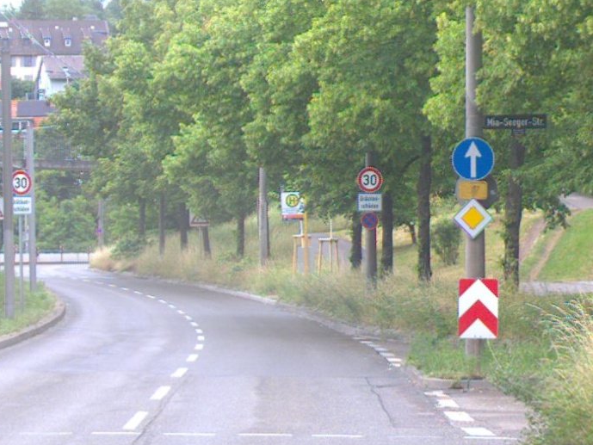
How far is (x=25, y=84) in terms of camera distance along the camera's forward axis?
62547 mm

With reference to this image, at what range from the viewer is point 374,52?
193 ft

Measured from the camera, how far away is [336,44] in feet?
195

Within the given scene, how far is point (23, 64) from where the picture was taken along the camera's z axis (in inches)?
2454

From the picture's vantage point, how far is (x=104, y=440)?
27.1m

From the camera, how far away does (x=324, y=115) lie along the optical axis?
6674 centimetres

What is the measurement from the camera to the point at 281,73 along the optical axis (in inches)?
2711

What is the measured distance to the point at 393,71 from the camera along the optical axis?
195 ft

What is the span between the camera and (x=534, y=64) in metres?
37.8
